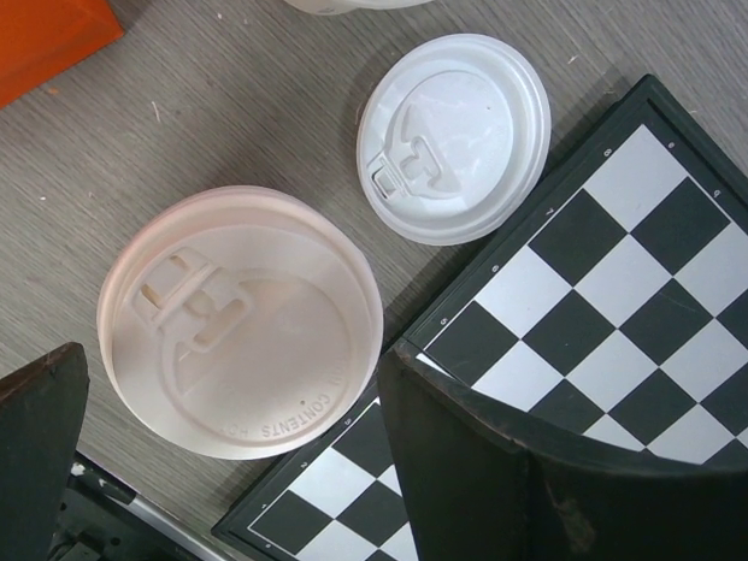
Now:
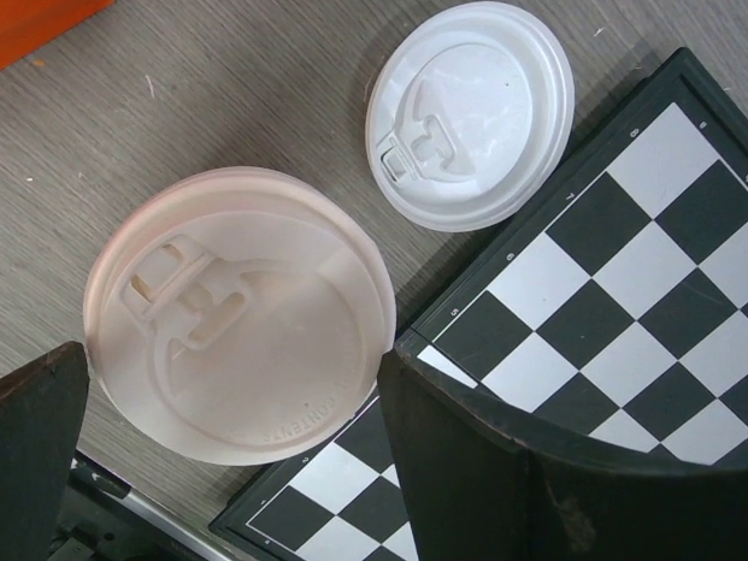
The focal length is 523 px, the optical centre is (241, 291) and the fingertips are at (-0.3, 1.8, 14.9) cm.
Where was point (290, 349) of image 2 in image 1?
[285, 352]
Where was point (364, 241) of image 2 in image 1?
[354, 254]
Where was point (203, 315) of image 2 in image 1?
[207, 320]
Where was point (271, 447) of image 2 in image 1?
[270, 442]
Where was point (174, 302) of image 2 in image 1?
[180, 308]
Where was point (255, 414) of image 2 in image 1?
[255, 411]
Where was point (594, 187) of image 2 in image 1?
[572, 203]
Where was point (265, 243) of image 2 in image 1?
[263, 254]
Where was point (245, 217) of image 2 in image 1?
[244, 230]
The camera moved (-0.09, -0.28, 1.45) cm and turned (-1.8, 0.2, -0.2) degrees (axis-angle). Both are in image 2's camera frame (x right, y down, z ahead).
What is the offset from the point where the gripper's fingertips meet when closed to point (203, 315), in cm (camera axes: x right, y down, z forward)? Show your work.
In image 1: (207, 320)
Lens distortion: small
Without the rotation = (207, 320) rotated by (1.8, -0.2, 0.2) degrees = (205, 303)
Disparity in y = 303 - 315 = -12 px
Pixels from centre = 303 - 291 = 12 px
Depth = (focal length * move down - pixels from centre * move ahead) / disparity = (523 * (-0.28) - 12 * 1.45) / (-12) = (-146.44 - 17.4) / (-12) = -163.84 / (-12) = 13.7 cm
Right of the camera = (x - centre x) * depth / focal length = (203 - 241) * 13.7 / 523 = -1.0 cm
Down from the camera = (y - centre y) * depth / focal length = (315 - 291) * 13.7 / 523 = 0.6 cm
Offset = (right, down, depth) - fingertips = (-1.0, 0.6, 13.7) - (-0.3, 1.8, 14.9) = (-0.7, -1.2, -1.2) cm
If I closed now, would that point be between the fingertips? maybe
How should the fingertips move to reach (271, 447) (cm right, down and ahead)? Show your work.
In image 1: (270, 442)
Lens distortion: small
Without the rotation = (270, 442) rotated by (1.8, -0.2, 0.2) degrees = (267, 424)
Disparity in y = 424 - 447 = -23 px
Pixels from centre = 424 - 291 = 133 px
Depth = (focal length * move down - pixels from centre * move ahead) / disparity = (523 * (-0.28) - 133 * 1.45) / (-23) = (-146.44 - 192.85) / (-23) = -339.29 / (-23) = 14.8 cm
Right of the camera = (x - centre x) * depth / focal length = (271 - 241) * 14.8 / 523 = 0.8 cm
Down from the camera = (y - centre y) * depth / focal length = (447 - 291) * 14.8 / 523 = 4.4 cm
Offset = (right, down, depth) - fingertips = (0.8, 4.4, 14.8) - (-0.3, 1.8, 14.9) = (1.1, 2.6, -0.1) cm
If I closed now, would that point be between the fingertips? maybe
